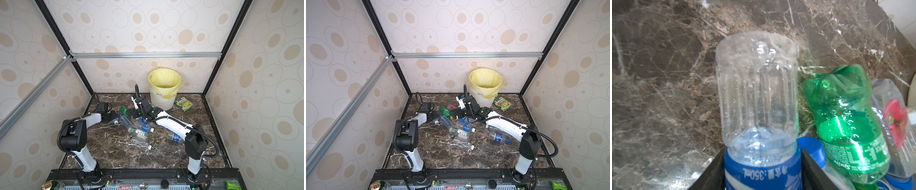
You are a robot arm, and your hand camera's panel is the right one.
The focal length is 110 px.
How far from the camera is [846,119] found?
0.105 m

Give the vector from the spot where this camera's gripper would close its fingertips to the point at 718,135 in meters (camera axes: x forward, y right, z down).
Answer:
(0.017, -0.046, -0.012)

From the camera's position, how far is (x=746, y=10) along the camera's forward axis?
0.125 meters

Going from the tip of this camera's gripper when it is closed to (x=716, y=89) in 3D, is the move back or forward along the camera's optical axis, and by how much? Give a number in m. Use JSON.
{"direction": "forward", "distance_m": 0.018}

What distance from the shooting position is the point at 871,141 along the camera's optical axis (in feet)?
0.329

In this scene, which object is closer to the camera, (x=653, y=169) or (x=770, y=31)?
(x=653, y=169)

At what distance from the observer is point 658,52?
9.7 cm

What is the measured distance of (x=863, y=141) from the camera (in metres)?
0.101

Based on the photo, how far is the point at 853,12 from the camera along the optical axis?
190 mm

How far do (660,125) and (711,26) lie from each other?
10.3cm

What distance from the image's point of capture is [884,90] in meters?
0.129

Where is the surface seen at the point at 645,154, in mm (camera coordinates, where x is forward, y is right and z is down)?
(92, -102, 48)

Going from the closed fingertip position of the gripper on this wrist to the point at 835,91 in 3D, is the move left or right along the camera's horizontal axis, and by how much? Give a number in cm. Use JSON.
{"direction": "right", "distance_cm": 7.2}

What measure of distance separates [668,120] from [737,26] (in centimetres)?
11.4

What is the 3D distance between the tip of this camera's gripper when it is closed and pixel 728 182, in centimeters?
3.3

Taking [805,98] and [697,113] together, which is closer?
[697,113]

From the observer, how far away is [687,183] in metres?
0.101

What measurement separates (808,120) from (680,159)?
0.506 ft

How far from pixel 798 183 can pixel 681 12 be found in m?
0.170

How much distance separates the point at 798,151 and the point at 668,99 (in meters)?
0.120

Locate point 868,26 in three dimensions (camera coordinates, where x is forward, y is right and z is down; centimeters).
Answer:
(20.3, 20.2, -12.3)

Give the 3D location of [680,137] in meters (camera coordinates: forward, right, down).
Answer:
(0.101, -0.078, 0.037)

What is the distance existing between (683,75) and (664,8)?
60mm

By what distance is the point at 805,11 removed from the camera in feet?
0.505
